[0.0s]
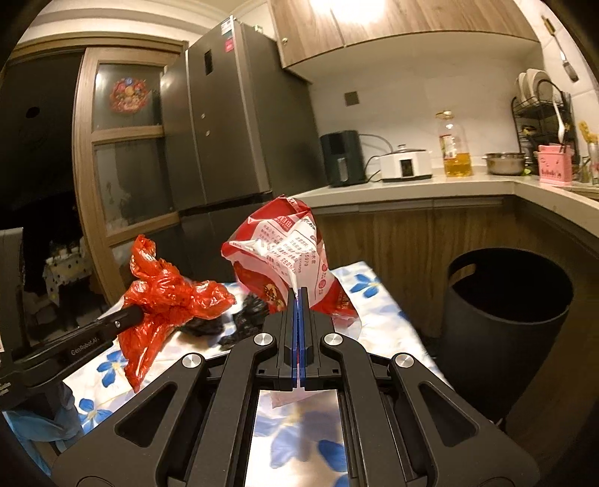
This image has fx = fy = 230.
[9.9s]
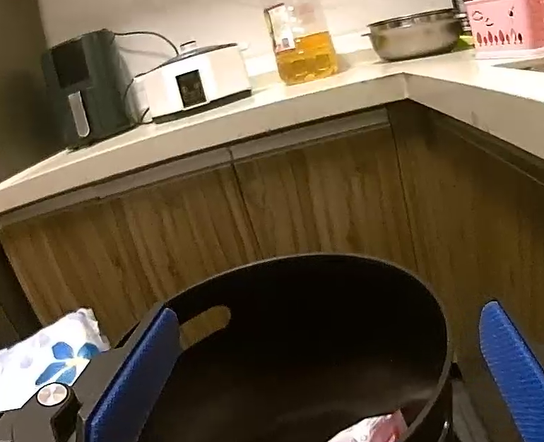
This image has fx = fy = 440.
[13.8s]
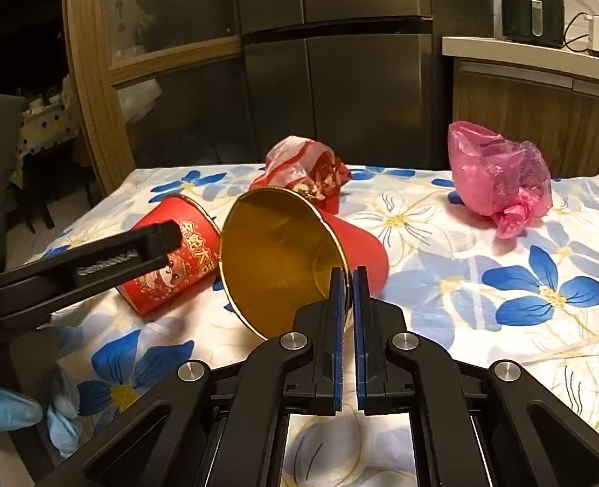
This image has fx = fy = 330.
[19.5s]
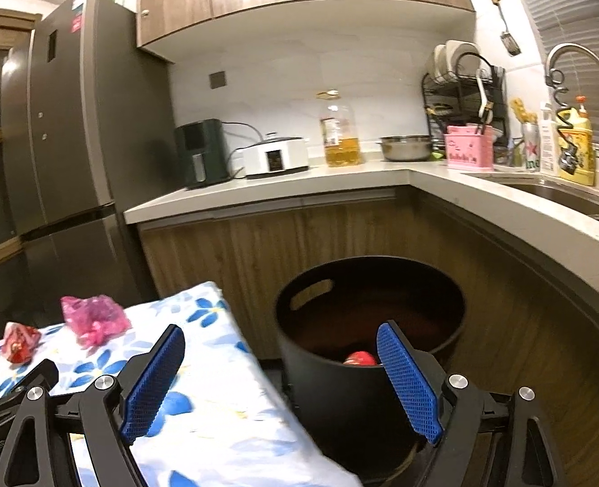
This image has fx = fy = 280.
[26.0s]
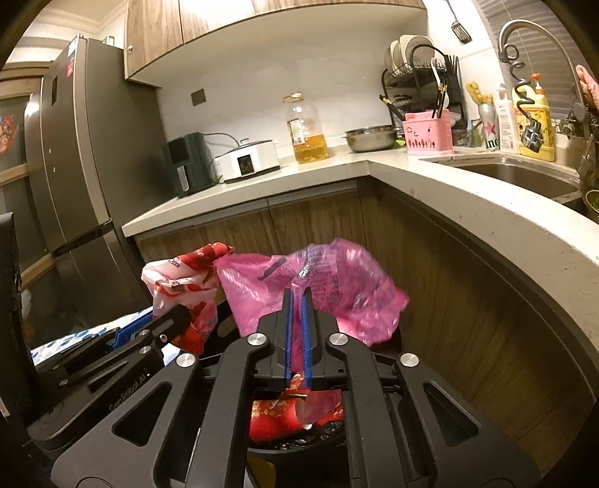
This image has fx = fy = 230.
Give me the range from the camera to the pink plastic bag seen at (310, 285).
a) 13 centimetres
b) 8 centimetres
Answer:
a)
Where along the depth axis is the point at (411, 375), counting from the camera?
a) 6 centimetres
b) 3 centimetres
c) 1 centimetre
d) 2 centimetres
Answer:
a)
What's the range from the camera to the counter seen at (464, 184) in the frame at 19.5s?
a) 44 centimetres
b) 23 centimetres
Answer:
a)
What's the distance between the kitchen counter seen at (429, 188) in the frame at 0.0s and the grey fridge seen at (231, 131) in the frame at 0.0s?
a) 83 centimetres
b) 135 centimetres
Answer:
a)
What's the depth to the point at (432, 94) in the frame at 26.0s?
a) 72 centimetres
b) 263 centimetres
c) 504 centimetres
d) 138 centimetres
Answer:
a)
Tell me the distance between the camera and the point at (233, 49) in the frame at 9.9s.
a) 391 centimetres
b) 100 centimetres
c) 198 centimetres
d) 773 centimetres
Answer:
b)
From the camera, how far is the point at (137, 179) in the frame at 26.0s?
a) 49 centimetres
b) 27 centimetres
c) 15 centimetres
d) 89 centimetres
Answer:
d)
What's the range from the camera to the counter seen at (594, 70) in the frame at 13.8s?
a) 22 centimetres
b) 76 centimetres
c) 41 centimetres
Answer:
c)
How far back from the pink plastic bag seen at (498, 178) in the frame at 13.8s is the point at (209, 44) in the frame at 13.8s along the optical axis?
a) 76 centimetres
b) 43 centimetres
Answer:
a)
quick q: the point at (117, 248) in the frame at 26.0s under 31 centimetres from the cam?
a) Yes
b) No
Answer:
b)
